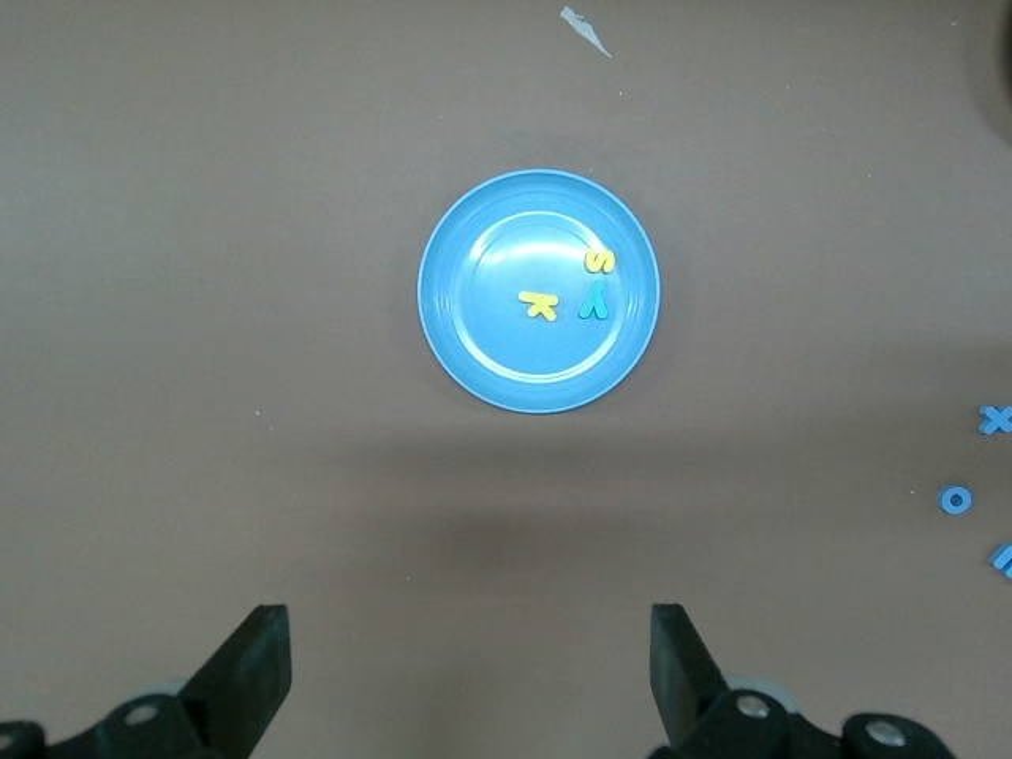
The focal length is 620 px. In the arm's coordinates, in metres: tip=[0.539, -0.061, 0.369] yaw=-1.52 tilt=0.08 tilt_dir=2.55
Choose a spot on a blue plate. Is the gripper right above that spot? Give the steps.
Blue plate: at (539, 280)
Going straight down, the gripper lands at: (519, 396)
Error right in the image ≈ 0.019 m
Error up in the image ≈ 0.095 m
Image right, in the arm's axes = (cos(yaw), sin(yaw)) = (cos(-1.52), sin(-1.52)) = (0.051, -0.999)
Image up, in the arm's axes = (-sin(yaw), cos(yaw)) = (0.999, 0.051)
Move = error right * image right + error up * image up = 0.019 * (0.051, -0.999) + 0.095 * (0.999, 0.051) = (0.096, -0.014) m
Goal = tip + move = (0.539, -0.061) + (0.096, -0.014) = (0.635, -0.075) m
Length of the move = sqrt(0.096^2 + (-0.014)^2) = 0.097 m
Lined up (within 0.02 m)? 0.097 >= 0.02, so no
